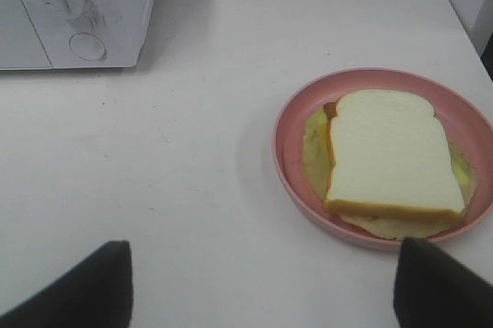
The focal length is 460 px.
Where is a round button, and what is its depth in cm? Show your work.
Pixel: (86, 46)
Opposite edges: (70, 46), (104, 46)
Span in the image = 104 − 70 = 34 px
True span ≈ 3.6 cm
Depth = focal length × true span ÷ span in the image = 460 × 3.6 ÷ 34 = 48.7 cm
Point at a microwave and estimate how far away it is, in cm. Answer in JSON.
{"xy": [50, 9], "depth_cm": 43.9}
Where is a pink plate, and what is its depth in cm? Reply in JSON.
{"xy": [467, 127], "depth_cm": 45.0}
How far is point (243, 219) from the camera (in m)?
0.408
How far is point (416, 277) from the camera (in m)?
0.108
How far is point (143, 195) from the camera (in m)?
0.426
